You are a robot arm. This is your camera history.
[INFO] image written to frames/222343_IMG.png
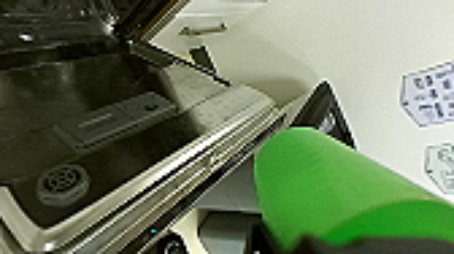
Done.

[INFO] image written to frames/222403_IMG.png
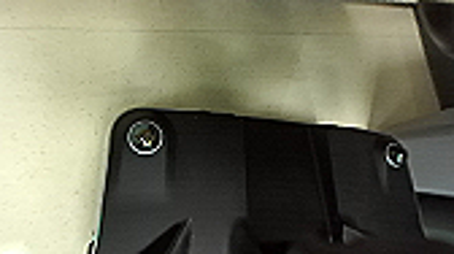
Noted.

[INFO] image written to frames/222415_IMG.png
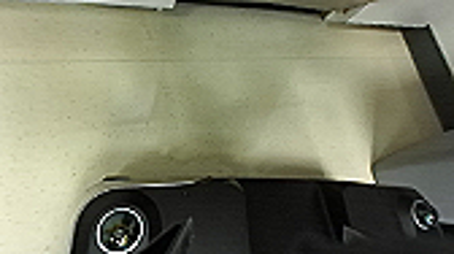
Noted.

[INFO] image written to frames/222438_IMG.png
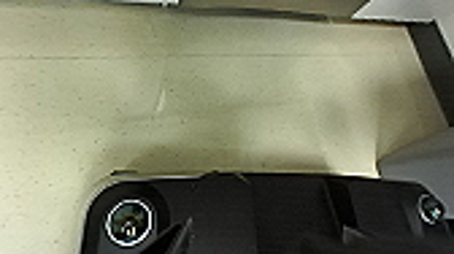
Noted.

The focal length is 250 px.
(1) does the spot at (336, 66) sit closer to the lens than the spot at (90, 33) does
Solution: No
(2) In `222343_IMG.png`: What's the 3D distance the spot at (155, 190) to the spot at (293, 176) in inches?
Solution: 6.8
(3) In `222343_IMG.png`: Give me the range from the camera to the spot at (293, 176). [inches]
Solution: 6.9
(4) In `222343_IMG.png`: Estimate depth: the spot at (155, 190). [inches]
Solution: 11.2
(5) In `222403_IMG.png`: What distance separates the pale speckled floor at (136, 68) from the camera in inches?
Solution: 28.4
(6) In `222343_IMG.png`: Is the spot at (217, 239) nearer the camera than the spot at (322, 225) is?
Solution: No
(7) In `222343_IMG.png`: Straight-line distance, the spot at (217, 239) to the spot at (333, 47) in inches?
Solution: 38.8
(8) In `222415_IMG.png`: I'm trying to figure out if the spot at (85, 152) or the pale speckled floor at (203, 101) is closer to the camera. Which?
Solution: spot at (85, 152)
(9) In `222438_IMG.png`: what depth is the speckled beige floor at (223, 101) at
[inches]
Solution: 29.6
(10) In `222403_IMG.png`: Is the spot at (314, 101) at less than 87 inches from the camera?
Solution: Yes
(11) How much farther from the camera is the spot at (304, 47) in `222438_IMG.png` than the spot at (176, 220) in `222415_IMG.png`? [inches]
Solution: 22.8
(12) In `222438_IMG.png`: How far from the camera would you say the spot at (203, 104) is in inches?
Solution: 28.7
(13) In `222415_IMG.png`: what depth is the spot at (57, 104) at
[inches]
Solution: 24.2
